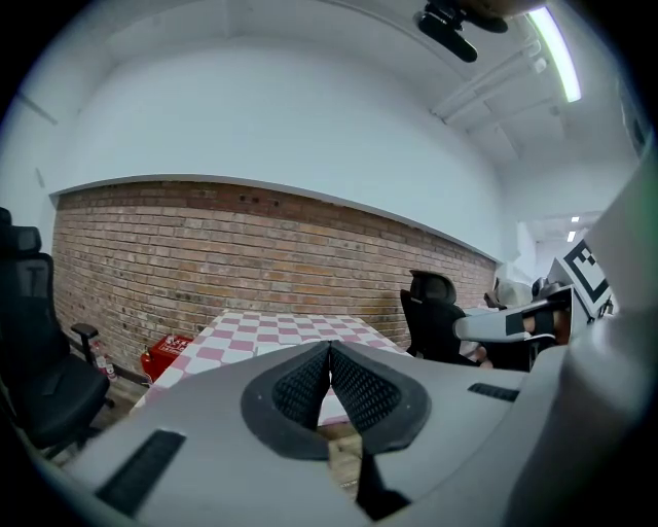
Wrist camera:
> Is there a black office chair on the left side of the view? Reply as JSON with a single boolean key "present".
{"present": true}
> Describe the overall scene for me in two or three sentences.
An indoor room with white upper walls and exposed brick below, seen through a fisheye lens. A table with a pink and white checkered cover stands in front of the gripper, with black office chairs to the left and right. A red container sits by the table on the left, and a black and white marker is visible on the right.
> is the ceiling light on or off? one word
On
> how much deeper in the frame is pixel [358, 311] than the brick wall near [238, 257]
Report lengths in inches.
9.0
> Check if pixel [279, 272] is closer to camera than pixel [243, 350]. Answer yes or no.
no
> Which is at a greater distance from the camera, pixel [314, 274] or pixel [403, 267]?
pixel [403, 267]
